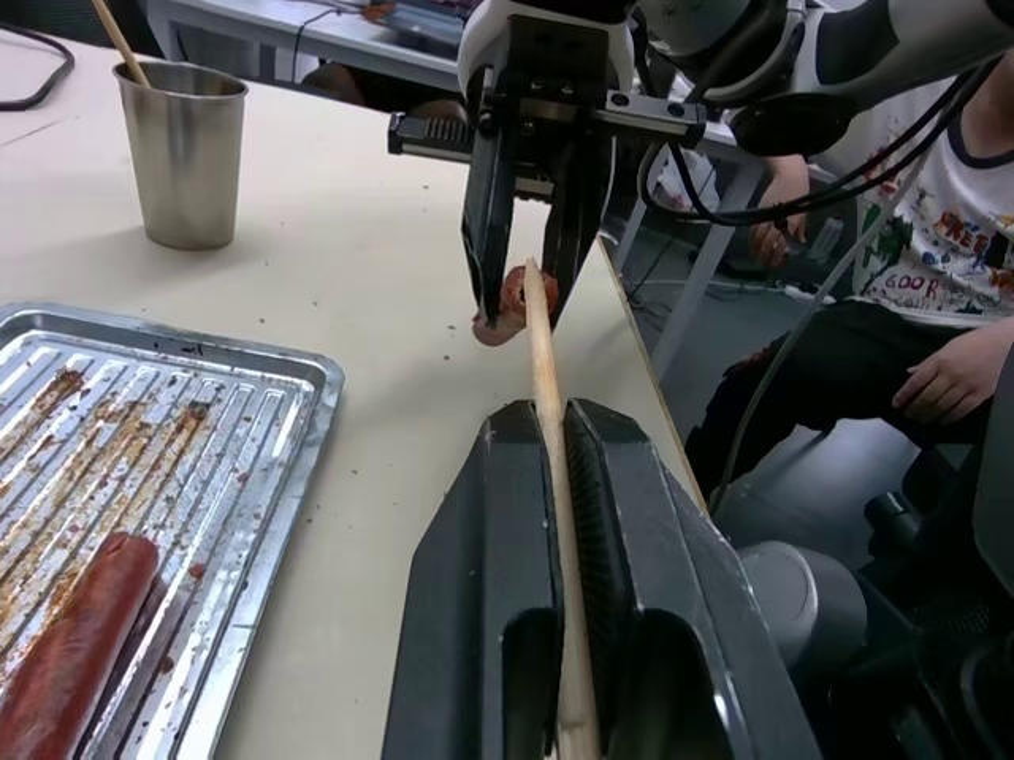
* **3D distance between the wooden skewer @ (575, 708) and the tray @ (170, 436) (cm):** 21.2
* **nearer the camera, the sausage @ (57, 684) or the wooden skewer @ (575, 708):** wooden skewer
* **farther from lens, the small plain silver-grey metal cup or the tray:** small plain silver-grey metal cup
